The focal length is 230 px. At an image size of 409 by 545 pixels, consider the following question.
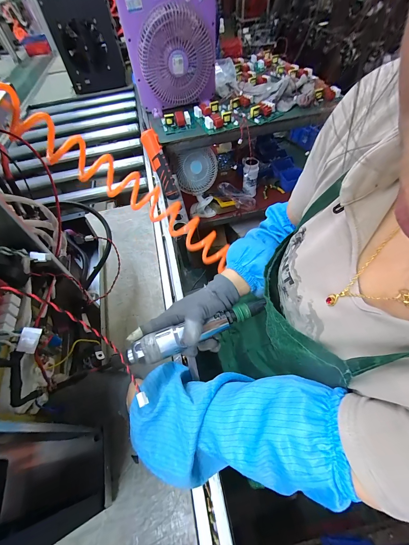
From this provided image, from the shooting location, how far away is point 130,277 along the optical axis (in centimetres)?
51.3

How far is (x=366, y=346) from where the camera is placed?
19.3 cm

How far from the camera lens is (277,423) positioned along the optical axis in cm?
20.6

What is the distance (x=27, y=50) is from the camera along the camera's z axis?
65.11 inches

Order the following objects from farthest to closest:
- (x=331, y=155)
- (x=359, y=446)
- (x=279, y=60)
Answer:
(x=279, y=60)
(x=331, y=155)
(x=359, y=446)

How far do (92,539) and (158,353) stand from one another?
24.1 cm

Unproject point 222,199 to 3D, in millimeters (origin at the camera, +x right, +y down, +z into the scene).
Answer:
(88, -364, 1151)

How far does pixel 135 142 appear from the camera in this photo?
0.920 metres

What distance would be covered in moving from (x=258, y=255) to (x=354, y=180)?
0.187 metres

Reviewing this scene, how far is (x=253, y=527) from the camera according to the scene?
594 millimetres

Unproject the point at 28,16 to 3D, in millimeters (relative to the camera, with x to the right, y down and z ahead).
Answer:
(-1276, -1838, 1605)

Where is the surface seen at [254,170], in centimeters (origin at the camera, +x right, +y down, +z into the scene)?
(23.6, -48.9, 111.0)

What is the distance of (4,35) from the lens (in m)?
1.597

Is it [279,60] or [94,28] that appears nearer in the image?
[94,28]

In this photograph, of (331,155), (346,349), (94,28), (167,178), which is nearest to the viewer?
(346,349)

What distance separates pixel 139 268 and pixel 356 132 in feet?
1.473

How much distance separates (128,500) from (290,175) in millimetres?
1315

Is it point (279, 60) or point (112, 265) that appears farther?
point (279, 60)

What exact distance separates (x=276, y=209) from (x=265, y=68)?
3.855 ft

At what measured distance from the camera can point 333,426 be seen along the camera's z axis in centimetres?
19.1

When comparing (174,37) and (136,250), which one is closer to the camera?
(136,250)

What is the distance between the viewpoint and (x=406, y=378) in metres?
0.166

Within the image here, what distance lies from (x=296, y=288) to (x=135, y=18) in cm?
97.8
